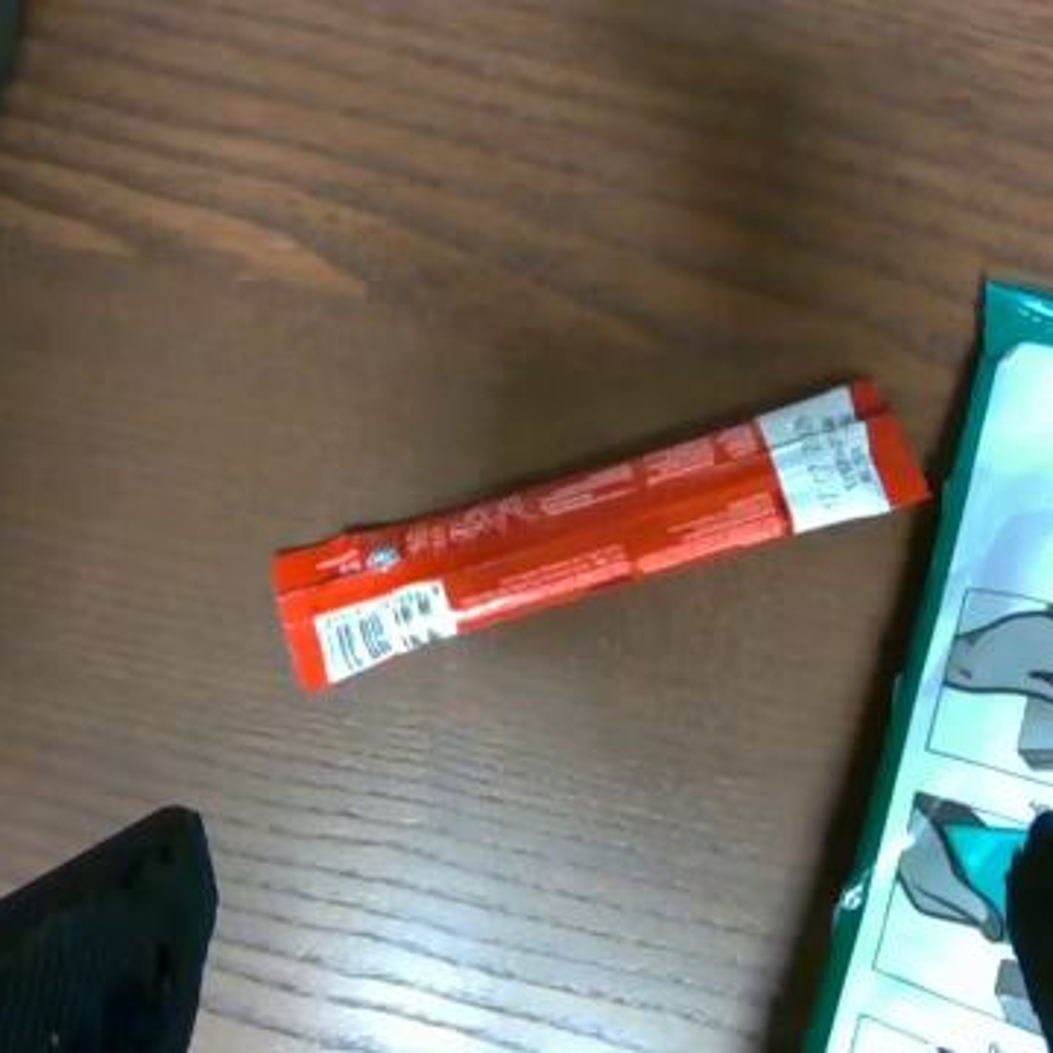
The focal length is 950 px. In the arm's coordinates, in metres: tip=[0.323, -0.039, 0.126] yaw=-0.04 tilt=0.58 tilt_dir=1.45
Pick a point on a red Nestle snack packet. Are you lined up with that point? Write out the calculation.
Red Nestle snack packet: at (410, 583)
Spot straight below the gripper: (569, 737)
Gap right in the image ≈ -0.038 m
Gap up in the image ≈ 0.036 m
Image right, in the arm's axes = (cos(yaw), sin(yaw)) = (cos(-0.04), sin(-0.04)) = (0.999, -0.040)
Image up, in the arm's axes = (-sin(yaw), cos(yaw)) = (0.040, 0.999)
Move = gap right × image right + gap up × image up = -0.038 × (0.999, -0.040) + 0.036 × (0.040, 0.999) = (-0.037, 0.037) m
Goal = tip + move = (0.323, -0.039) + (-0.037, 0.037) = (0.286, -0.002) m
Length of the move = √((-0.037)² + 0.037²) = 0.052 m
Lined up (within 0.02 m)? 0.052 ≥ 0.02, so no
